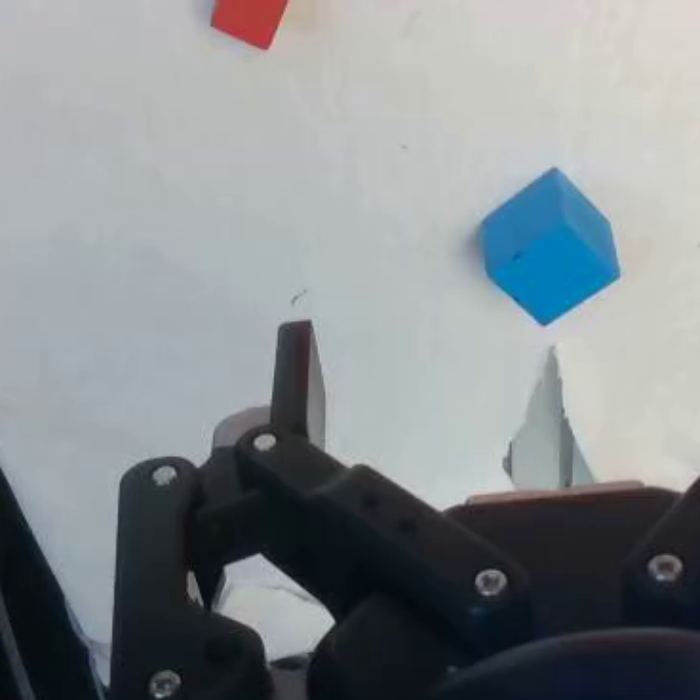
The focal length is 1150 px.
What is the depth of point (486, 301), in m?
0.667
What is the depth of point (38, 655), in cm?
119.8
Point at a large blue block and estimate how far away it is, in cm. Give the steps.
Pixel: (548, 242)
Endpoints: (500, 286), (600, 211)
Apparent span = sqrt((600 - 500)^2 + (286 - 211)^2) = 125 px
Actual span ≈ 6.7 cm
Distance = focal length * actual span / apparent span = 1150 * 6.7 / 125 = 61.6 cm
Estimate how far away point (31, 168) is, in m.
0.613
